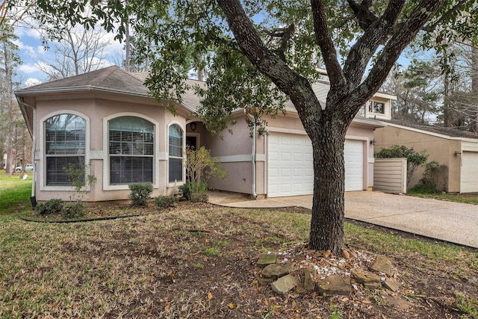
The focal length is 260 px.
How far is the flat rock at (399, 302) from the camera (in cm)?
230.7
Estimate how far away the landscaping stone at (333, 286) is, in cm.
241.2
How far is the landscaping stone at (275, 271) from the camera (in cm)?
269.5
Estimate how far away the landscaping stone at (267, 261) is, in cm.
293.8
